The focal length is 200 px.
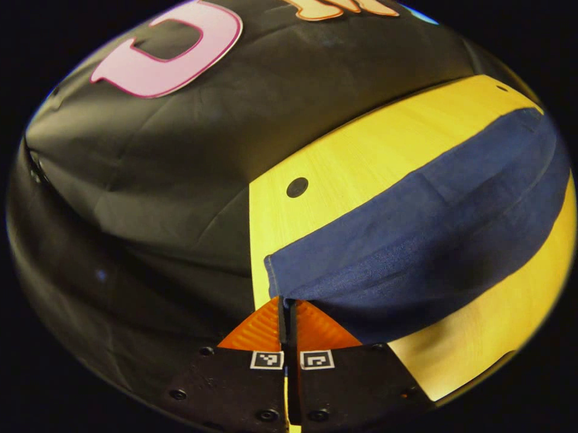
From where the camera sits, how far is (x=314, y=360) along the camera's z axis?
56 mm

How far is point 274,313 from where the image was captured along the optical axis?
104 millimetres

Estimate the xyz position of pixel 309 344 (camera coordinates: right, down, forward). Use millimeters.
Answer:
(10, 70, 72)

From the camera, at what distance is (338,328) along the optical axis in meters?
0.09

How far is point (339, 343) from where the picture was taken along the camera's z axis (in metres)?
0.07

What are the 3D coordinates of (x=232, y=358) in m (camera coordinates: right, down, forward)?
(-0.024, 0.066, 0.056)

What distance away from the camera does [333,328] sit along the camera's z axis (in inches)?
3.34

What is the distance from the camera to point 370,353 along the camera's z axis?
2.19 inches

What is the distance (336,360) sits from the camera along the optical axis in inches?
2.15

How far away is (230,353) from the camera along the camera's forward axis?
0.194 ft

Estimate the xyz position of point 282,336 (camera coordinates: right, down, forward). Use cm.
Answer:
(-0.3, 6.9, 7.9)

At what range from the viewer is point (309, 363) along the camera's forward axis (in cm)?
5.4
